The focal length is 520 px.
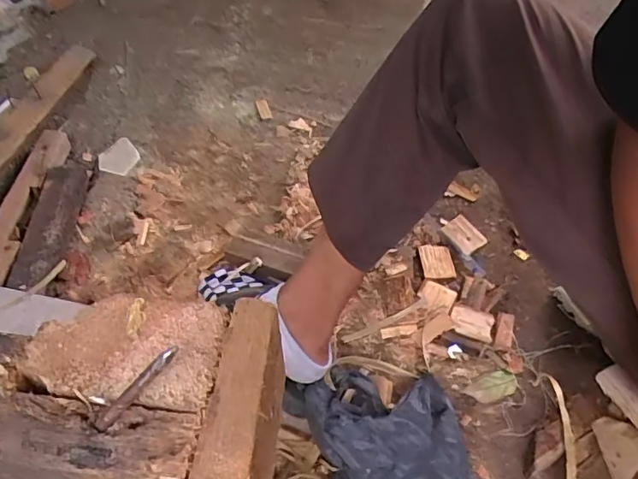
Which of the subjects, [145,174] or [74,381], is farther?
[145,174]

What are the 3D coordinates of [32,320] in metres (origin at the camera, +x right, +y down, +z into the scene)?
(-0.411, 0.116, 0.743)

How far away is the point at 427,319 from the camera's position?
803 millimetres

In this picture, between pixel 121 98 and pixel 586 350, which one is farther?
pixel 121 98

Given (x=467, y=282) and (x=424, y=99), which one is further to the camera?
(x=467, y=282)

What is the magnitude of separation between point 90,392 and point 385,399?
1.970 feet

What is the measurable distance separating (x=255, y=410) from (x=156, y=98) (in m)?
0.997

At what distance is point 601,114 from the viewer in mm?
469

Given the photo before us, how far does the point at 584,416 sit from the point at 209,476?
2.138ft

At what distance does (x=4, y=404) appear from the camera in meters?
0.156

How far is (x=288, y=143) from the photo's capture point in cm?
102.5

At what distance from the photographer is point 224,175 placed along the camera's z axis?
963 millimetres

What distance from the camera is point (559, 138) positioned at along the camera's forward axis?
1.553 feet

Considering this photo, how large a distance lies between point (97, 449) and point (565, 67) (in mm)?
490

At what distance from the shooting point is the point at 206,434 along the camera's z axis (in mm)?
151

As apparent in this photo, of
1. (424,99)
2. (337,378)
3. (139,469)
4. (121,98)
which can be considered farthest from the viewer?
(121,98)

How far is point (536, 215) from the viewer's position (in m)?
0.477

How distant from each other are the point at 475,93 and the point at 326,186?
0.205m

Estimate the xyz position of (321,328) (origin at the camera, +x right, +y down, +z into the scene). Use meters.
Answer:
(0.003, 0.108, 0.635)

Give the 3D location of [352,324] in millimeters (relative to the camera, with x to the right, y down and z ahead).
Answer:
(52, 131, 797)

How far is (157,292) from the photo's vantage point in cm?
79.9

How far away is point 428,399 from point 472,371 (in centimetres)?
12.2

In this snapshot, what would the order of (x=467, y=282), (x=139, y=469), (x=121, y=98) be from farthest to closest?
1. (x=121, y=98)
2. (x=467, y=282)
3. (x=139, y=469)
